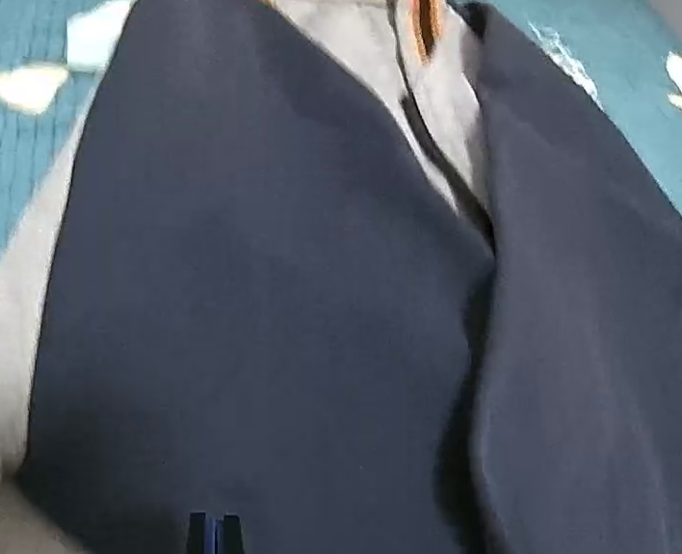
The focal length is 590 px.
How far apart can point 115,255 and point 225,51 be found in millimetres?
117

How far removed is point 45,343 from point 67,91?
4.72 inches

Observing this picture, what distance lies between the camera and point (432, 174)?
0.257 metres

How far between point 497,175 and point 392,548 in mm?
173

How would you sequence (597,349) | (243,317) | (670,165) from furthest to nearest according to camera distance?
(670,165)
(597,349)
(243,317)

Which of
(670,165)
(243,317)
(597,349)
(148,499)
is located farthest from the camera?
(670,165)

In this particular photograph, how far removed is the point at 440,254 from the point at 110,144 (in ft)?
0.429

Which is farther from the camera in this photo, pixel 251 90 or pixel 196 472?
pixel 251 90

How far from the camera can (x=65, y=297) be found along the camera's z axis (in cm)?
16.7

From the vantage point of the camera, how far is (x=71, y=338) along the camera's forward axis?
0.530ft

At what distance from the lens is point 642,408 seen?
23.4 cm

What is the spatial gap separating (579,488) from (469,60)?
236 mm

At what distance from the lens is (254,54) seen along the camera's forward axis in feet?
0.817

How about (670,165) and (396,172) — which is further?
(670,165)

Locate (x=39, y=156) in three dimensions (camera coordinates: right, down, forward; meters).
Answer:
(-0.109, -0.049, 0.197)

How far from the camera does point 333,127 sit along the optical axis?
0.239m

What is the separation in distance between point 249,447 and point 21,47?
0.205 m

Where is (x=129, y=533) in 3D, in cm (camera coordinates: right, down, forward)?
(-5.6, 6.8, 14.0)

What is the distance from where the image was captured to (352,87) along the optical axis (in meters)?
0.249

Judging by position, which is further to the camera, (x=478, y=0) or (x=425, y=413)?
(x=478, y=0)

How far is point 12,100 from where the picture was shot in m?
0.208

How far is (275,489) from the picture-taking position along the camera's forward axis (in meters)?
0.160

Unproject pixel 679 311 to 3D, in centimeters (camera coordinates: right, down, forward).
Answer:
(18.3, 0.9, 27.9)
